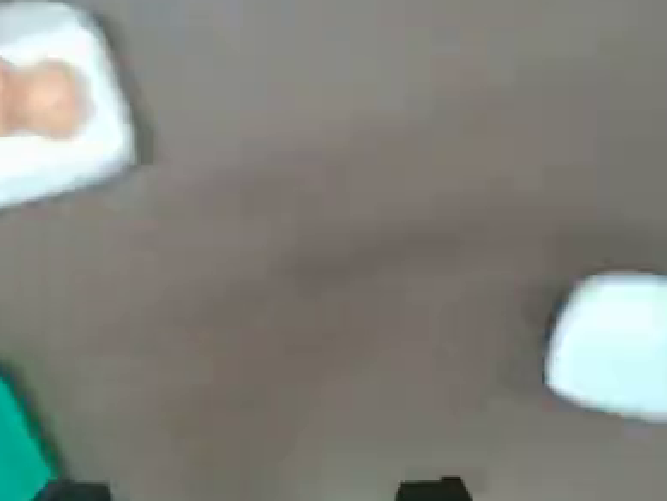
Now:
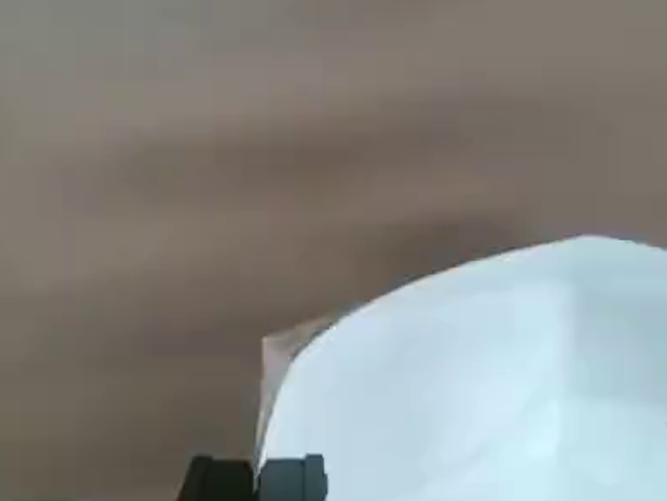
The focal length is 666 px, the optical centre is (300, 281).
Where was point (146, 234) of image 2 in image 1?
[290, 83]
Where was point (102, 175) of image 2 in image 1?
[260, 48]
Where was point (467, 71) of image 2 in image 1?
out of view
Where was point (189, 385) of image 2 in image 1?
[325, 185]
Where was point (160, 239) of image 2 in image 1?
[299, 86]
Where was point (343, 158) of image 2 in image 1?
[409, 16]
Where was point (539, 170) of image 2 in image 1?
[540, 7]
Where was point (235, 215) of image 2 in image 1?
[344, 63]
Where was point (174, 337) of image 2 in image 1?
[312, 152]
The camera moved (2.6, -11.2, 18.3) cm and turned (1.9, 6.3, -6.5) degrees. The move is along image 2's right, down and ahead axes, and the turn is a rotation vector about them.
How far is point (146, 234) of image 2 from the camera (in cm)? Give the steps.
Same point in image 1: (290, 83)
Lens distortion: small
With the camera's turn undone = (290, 83) rotated by (-1.9, -6.3, 6.5) degrees = (238, 102)
Shift in y = 102 - 234 = -132 px
Pixels from centre = 102 - 281 = -179 px
Depth = (focal length × move down - pixels from centre × move ahead) / shift = (666 × (-11.2) - (-179) × 18.3) / (-132) = (-7459.2 - (-3275.7)) / (-132) = -4183.5 / (-132) = 31.7 cm
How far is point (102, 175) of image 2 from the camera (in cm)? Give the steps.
Same point in image 1: (260, 48)
Lens distortion: small
With the camera's turn undone = (260, 48) rotated by (-1.9, -6.3, 6.5) degrees = (212, 63)
Shift in y = 63 - 175 = -112 px
Pixels from centre = 63 - 281 = -218 px
Depth = (focal length × move down - pixels from centre × move ahead) / shift = (666 × (-11.2) - (-218) × 18.3) / (-112) = (-7459.2 - (-3989.4)) / (-112) = -3469.8 / (-112) = 31.0 cm
